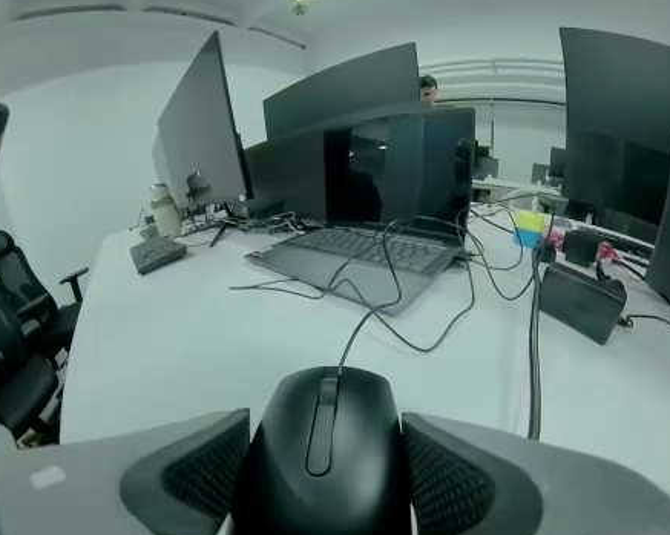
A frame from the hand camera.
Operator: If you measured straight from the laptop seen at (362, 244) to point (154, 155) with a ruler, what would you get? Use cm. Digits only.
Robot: 140.1
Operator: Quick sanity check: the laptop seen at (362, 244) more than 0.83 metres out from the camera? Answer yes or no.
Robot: No.
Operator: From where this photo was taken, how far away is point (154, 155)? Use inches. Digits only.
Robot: 42.0
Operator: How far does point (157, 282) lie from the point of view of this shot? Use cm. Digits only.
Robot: 37.1
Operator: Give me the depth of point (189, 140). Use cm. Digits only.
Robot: 55.6
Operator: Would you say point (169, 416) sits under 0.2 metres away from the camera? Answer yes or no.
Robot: Yes.
